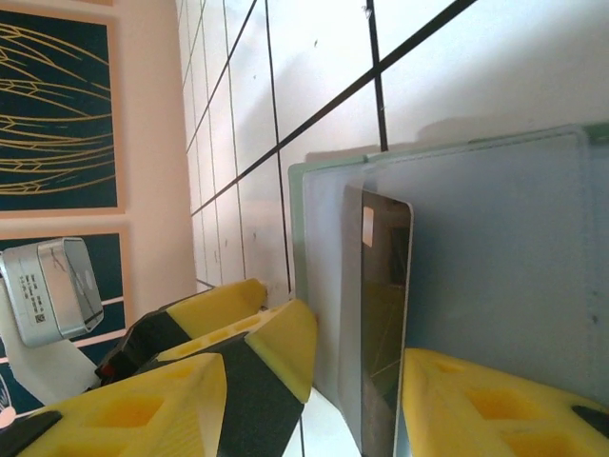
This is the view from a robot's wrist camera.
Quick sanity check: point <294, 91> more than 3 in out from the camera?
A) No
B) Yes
B

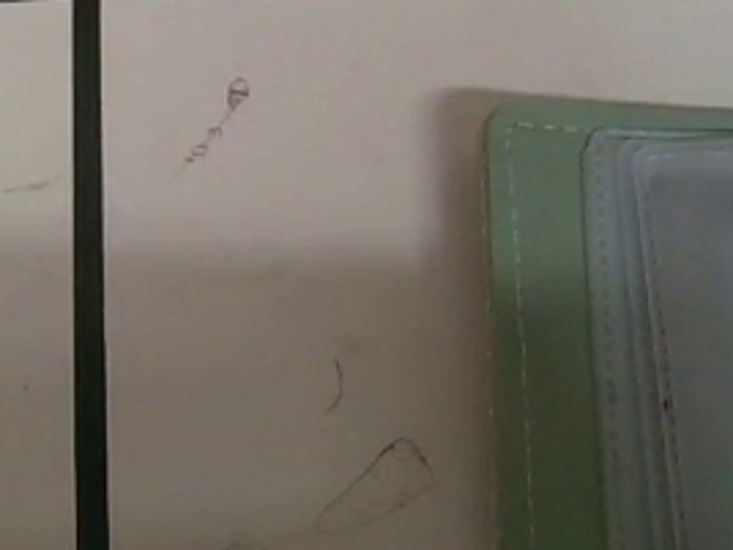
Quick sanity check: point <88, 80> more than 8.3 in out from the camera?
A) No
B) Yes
A

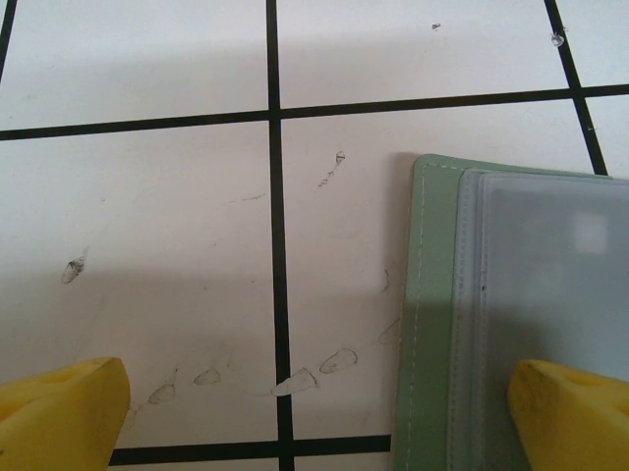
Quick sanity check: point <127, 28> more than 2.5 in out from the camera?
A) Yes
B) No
A

